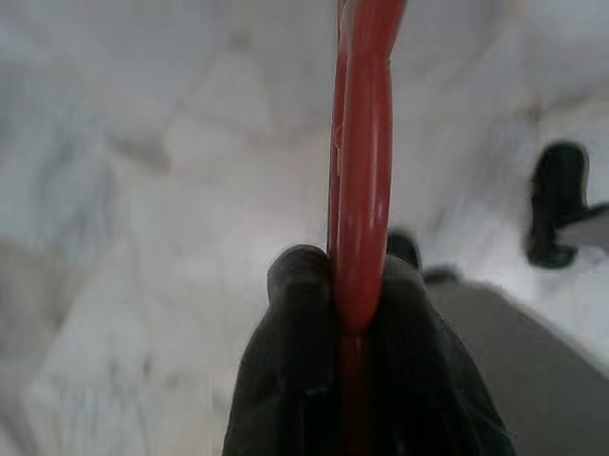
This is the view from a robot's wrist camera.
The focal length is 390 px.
Query: Nearer to camera: the spot at column 305, row 324, or the spot at column 548, row 125?
A. the spot at column 548, row 125
B. the spot at column 305, row 324
Result: B.
Query: Estimate depth: the spot at column 25, row 265.
A. 22.1 centimetres
B. 40.8 centimetres
C. 75.5 centimetres
D. 12.0 centimetres
Result: C.
Query: what's the real distance the spot at column 596, row 123 to the spot at column 25, row 265
A. 102.1 centimetres
B. 57.1 centimetres
Result: A.
Query: Depth of the spot at column 596, row 123 from the viewer?
A. 57.7 centimetres
B. 225.0 centimetres
C. 113.9 centimetres
D. 444.5 centimetres
Result: A.
Query: Depth estimate for the spot at column 306, row 145, please.
A. 62.4 centimetres
B. 28.9 centimetres
C. 290.7 centimetres
D. 134.7 centimetres
Result: A.
